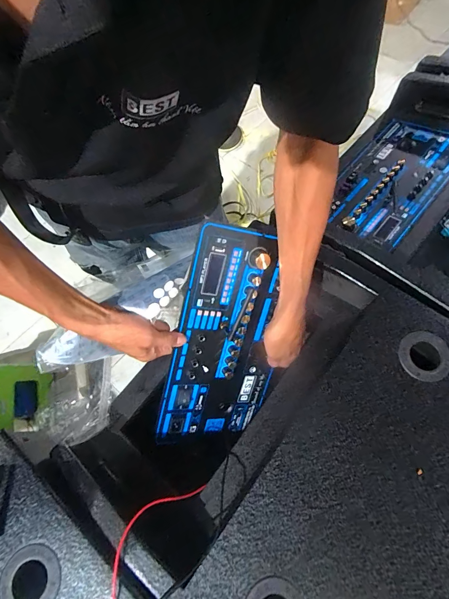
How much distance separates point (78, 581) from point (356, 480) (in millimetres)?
337

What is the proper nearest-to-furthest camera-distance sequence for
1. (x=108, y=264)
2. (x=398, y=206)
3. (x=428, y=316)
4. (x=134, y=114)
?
(x=134, y=114) → (x=428, y=316) → (x=398, y=206) → (x=108, y=264)

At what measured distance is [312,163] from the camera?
0.34 metres

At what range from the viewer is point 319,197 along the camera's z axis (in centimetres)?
35.3

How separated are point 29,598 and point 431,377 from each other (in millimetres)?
542

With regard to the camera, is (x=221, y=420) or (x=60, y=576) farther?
(x=221, y=420)

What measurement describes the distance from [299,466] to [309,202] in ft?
1.04

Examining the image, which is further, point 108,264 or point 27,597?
point 108,264

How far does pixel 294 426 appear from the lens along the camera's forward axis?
39.9 centimetres

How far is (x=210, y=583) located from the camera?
1.108ft

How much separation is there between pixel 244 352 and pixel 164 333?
147 millimetres

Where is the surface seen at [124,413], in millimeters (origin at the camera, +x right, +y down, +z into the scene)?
(-165, 186, 504)

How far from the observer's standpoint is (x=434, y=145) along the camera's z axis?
644mm

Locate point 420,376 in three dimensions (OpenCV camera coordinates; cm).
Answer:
(25.9, 10.2, 40.7)

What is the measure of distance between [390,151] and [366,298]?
389mm

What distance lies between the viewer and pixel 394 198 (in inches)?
23.30

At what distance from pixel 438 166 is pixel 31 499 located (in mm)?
876

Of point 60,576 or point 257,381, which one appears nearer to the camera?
point 60,576

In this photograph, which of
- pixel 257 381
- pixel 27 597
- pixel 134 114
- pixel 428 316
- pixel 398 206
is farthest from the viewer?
pixel 398 206

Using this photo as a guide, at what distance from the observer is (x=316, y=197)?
0.35 metres

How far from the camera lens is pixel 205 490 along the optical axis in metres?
0.43

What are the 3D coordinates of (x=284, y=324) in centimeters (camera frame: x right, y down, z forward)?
(8.3, 3.4, 42.6)

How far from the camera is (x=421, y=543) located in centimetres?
34.1
